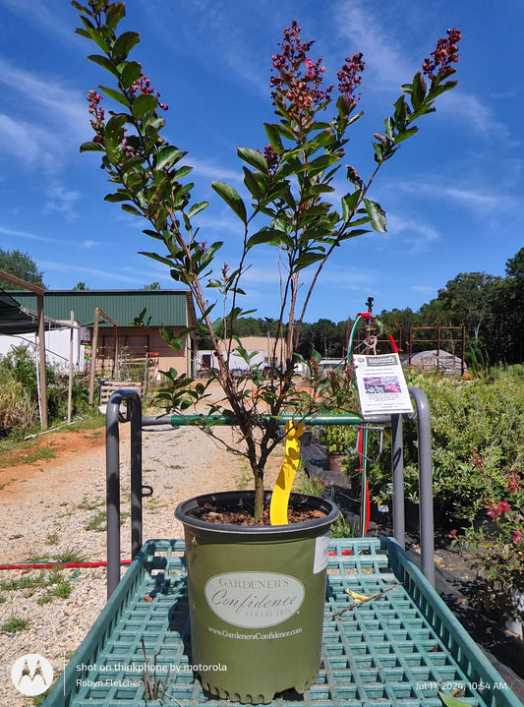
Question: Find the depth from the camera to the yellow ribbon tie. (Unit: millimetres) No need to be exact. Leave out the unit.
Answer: 1204

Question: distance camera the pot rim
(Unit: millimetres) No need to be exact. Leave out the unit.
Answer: 1065

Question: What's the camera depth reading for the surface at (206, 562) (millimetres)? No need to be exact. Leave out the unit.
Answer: 1102

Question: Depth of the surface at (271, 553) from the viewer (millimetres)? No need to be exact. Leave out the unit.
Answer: 1083

